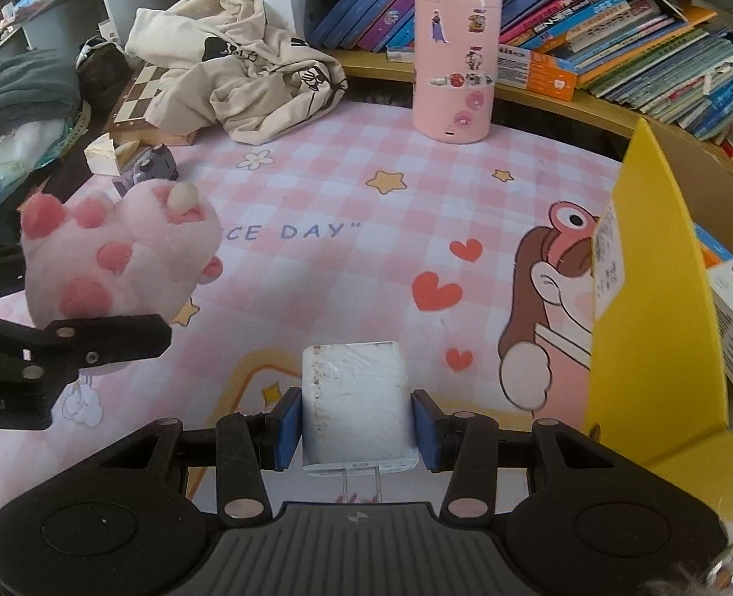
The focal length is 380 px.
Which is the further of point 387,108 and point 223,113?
point 387,108

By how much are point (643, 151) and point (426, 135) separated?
0.239 meters

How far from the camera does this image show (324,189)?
0.328 metres

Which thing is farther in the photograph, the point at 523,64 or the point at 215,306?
the point at 523,64

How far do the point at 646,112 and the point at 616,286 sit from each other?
14.42 inches

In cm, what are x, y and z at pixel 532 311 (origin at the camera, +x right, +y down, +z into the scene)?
(11.3, 0.8, 24.2)

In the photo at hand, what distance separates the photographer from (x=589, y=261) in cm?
26.7

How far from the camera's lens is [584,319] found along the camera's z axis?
0.774ft

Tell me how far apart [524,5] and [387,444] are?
1.622 feet

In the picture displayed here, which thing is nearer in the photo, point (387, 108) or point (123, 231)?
point (123, 231)

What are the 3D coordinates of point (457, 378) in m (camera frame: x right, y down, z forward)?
(0.054, 0.047, 0.217)

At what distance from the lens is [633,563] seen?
0.035 m

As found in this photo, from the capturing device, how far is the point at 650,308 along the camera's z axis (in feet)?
0.485

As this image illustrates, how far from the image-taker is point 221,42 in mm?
337

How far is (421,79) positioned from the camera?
0.334m

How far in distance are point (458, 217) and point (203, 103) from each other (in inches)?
12.23

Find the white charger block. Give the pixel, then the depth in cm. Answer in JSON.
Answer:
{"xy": [353, 401], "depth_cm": 13.1}

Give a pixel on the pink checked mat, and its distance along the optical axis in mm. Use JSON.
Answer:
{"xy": [368, 181], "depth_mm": 332}

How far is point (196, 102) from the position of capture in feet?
1.173
